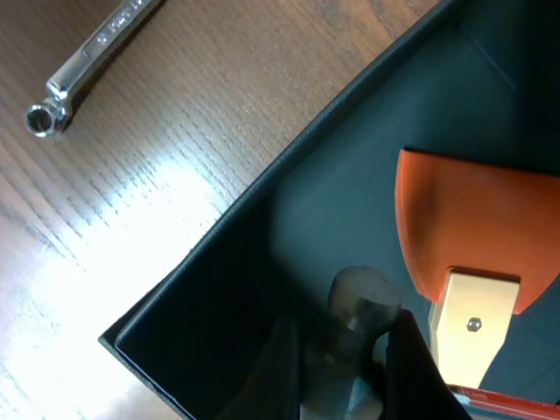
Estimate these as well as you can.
Relative to the camera, pixel (547,88) sits at a depth of 16.1 cm.
Along the optical axis, pixel (513,41) lies beyond pixel (167,386) by 2.4 cm.
From the viewpoint of this photo, the orange-bladed scraper at (490,222) is 17.5 cm away.
